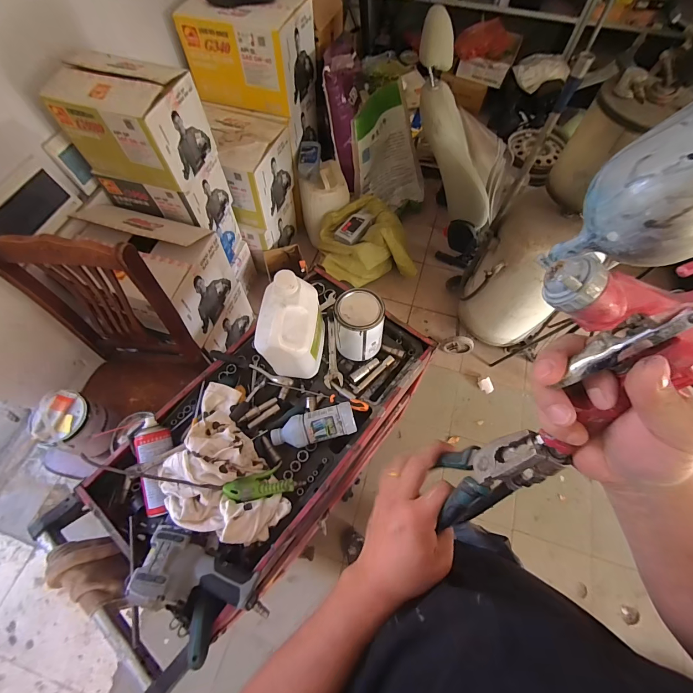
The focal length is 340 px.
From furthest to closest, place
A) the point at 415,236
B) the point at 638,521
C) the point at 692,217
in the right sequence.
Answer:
1. the point at 415,236
2. the point at 638,521
3. the point at 692,217

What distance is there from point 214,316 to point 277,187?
27.36 inches

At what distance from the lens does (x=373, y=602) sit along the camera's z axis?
12.42 inches

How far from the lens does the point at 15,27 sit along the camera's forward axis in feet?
3.086

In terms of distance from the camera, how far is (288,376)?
0.755m

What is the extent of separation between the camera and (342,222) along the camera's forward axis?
5.510 feet

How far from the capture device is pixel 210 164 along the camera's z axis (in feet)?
3.992

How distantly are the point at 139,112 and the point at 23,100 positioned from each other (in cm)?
43.2

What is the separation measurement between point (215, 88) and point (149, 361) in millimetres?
1252

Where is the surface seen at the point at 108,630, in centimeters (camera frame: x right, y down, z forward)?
(-38.5, 46.0, 54.9)

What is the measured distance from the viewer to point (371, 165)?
1838mm

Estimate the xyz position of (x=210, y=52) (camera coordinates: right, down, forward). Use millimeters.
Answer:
(-557, -1201, 1383)

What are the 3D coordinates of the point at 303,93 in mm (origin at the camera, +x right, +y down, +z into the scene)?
(-200, -1163, 1559)

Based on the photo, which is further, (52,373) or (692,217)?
(52,373)

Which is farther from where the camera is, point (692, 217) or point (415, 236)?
point (415, 236)

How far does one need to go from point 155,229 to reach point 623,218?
1302 mm

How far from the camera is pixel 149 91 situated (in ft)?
3.020

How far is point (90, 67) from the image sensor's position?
0.958 m

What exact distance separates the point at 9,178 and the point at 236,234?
76.2 centimetres

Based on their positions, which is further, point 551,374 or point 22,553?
point 22,553

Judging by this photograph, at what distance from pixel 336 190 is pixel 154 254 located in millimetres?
921

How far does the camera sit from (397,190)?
204.7 cm

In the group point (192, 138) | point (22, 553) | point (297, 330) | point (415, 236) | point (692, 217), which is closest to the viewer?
point (692, 217)
